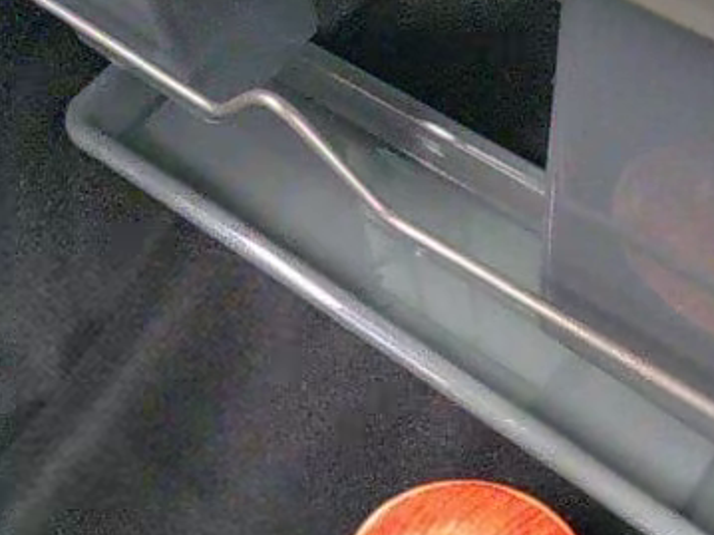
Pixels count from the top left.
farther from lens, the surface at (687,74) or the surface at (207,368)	the surface at (207,368)
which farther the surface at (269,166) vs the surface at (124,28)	the surface at (269,166)
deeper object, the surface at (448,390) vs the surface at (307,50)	the surface at (307,50)
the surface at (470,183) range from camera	0.228m
